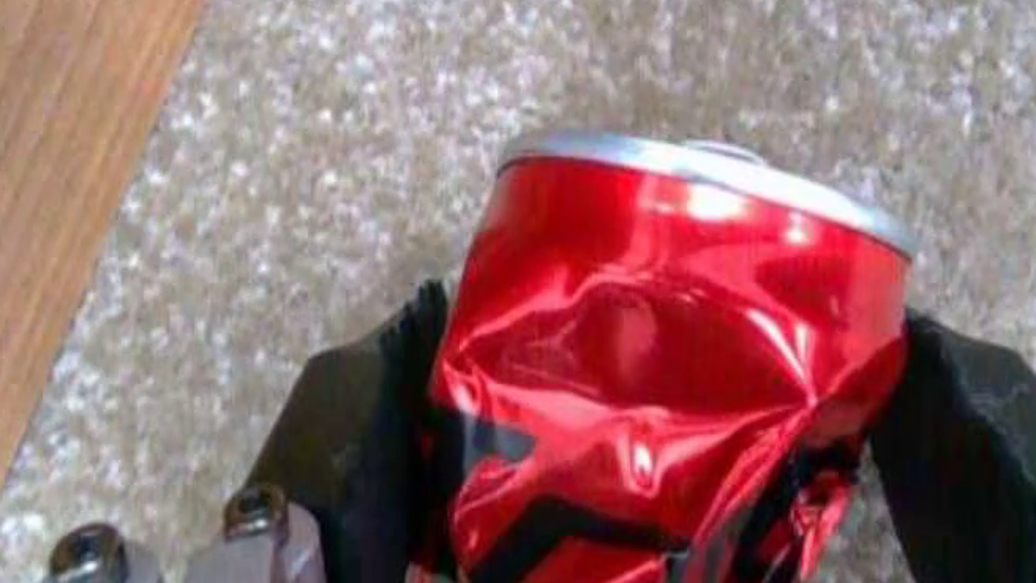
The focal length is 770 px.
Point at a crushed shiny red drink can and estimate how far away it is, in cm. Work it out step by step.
Pixel: (670, 359)
Edges: (429, 450), (811, 567)
Apparent span = sqrt((811 - 429)**2 + (567 - 450)**2) = 400 px
Physical span ~ 5.3 cm
Depth = focal length * physical span / apparent span = 770 * 5.3 / 400 = 10.2 cm
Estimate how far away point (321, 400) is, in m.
0.10
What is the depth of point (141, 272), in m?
0.16
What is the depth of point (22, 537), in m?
0.15
